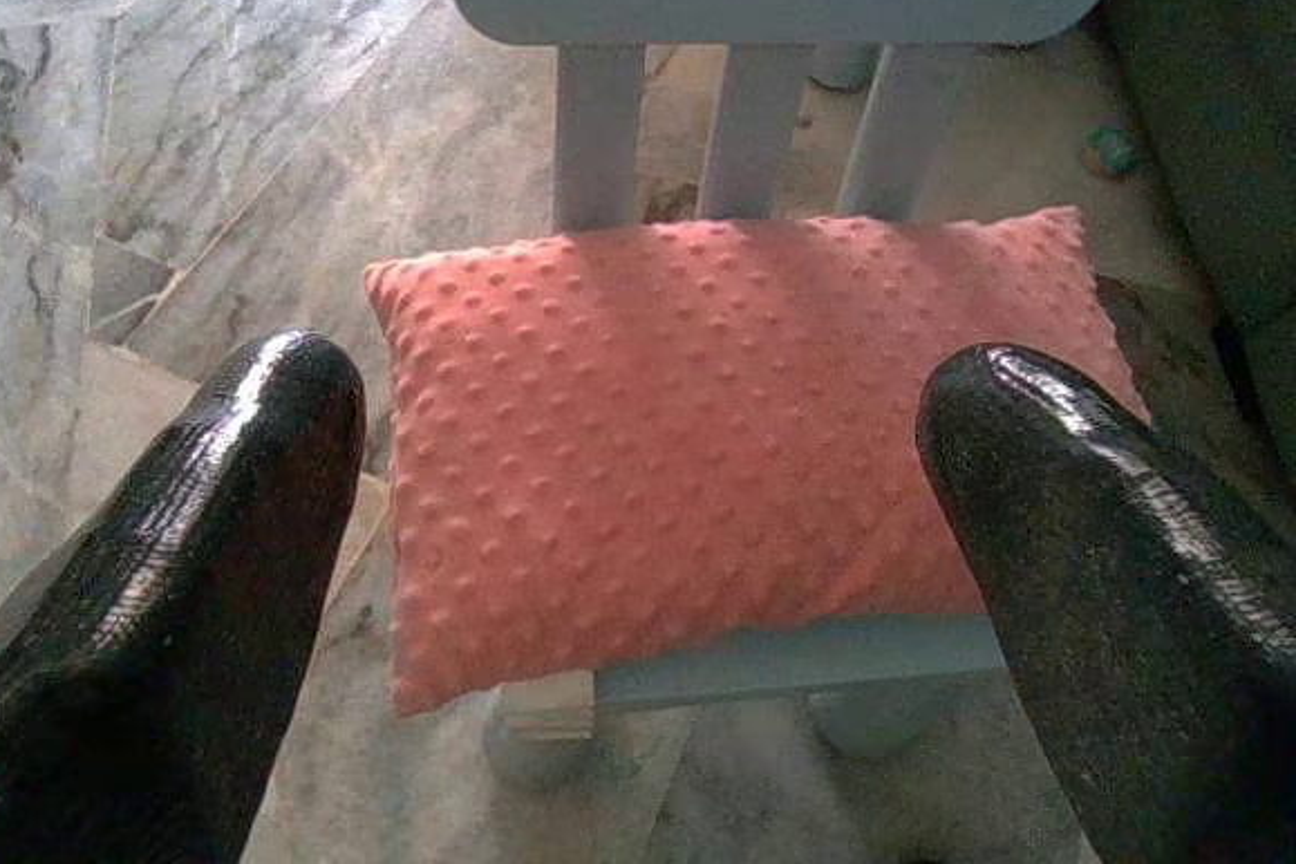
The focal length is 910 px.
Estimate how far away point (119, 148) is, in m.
0.970
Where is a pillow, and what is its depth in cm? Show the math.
Location: (737, 430)
Edge pixels: (723, 222), (781, 623)
Size in pixels = √((781 − 723)² + (623 − 222)²) = 405 px
Physical size ≈ 21.9 cm
Depth = focal length × physical size / size in pixels = 910 × 21.9 / 405 = 49.2 cm
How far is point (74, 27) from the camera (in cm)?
104.6
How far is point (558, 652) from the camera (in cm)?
42.9
